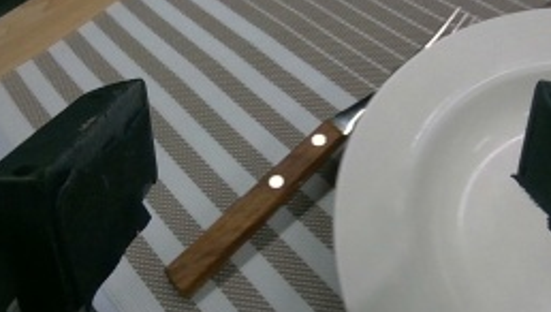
**How far does the plate at pixel (515, 221) lie from the point of view of this shot (centimetres)? Number only.**
18.7

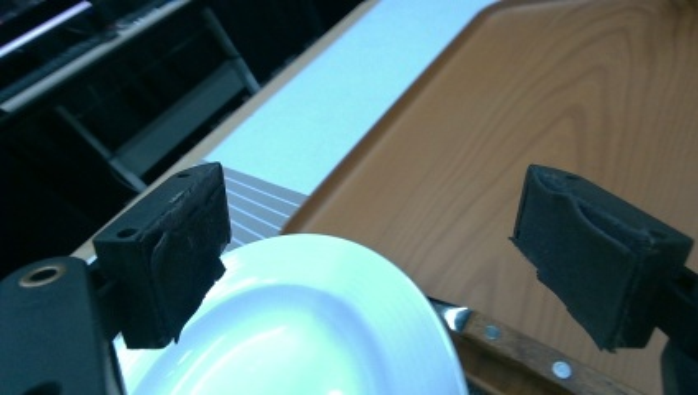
**How far does the plate at pixel (305, 328) lie from the point of view of this shot (centimetres)? Number only.**
19.8

